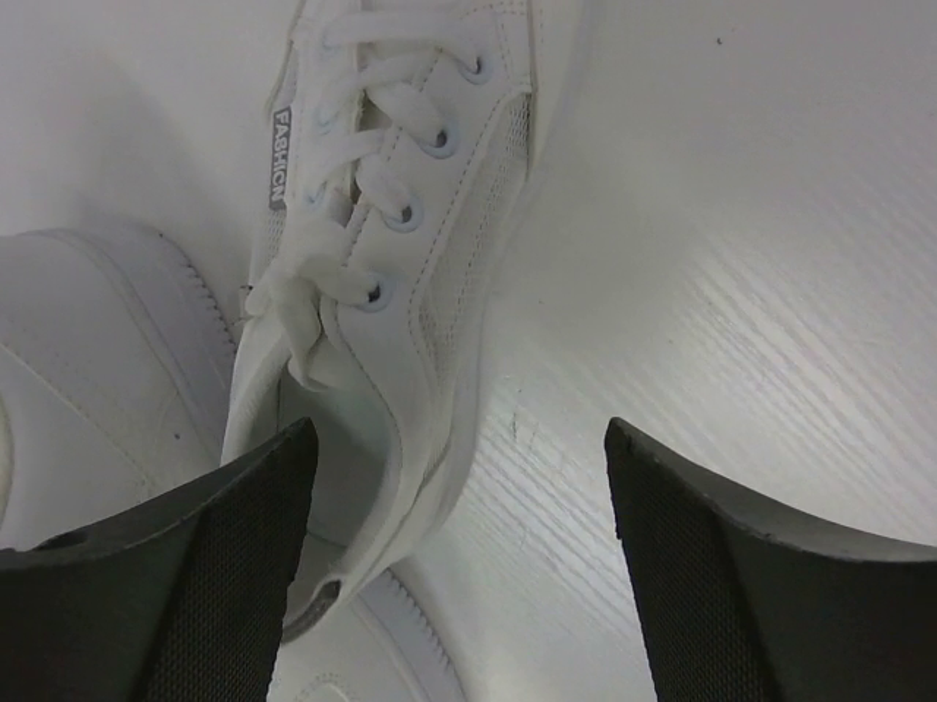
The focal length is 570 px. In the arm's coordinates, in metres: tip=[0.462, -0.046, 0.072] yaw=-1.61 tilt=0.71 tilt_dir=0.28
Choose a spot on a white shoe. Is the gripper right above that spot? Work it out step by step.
White shoe: pixel (375, 651)
Where the gripper would land: (501, 379)
Gap right in the image ≈ -0.039 m
Gap up in the image ≈ -0.098 m
Image right, in the arm's axes = (cos(yaw), sin(yaw)) = (cos(-1.61), sin(-1.61)) = (-0.039, -0.999)
Image up, in the arm's axes = (-sin(yaw), cos(yaw)) = (0.999, -0.039)
Move = gap right × image right + gap up × image up = -0.039 × (-0.039, -0.999) + (-0.098) × (0.999, -0.039) = (-0.096, 0.043) m
New position = tip + move = (0.462, -0.046) + (-0.096, 0.043) = (0.366, -0.003) m
Length of the move = √((-0.096)² + 0.043²) = 0.105 m
Lined up (within 0.02 m)? 0.105 ≥ 0.02, so no
